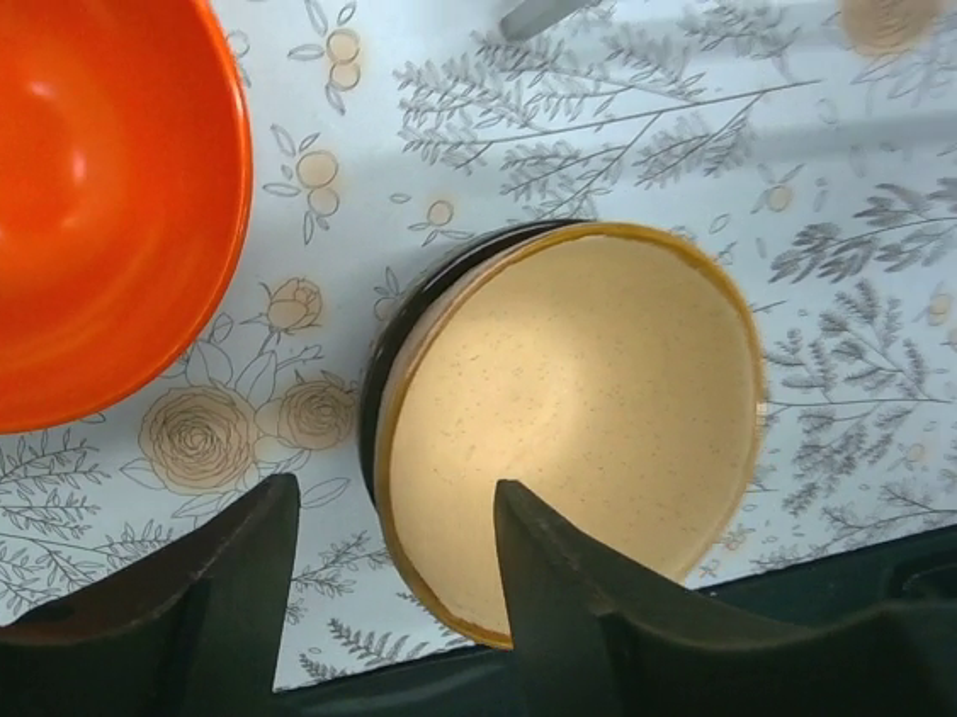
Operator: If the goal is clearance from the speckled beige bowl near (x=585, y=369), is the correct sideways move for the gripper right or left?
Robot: left
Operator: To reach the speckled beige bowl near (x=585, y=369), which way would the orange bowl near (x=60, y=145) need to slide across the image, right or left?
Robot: right
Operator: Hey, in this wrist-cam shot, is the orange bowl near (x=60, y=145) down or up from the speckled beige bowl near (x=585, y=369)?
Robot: up
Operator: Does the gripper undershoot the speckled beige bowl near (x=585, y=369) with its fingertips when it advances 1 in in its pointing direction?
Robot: Yes
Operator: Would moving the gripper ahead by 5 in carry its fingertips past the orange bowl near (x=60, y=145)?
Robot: Yes
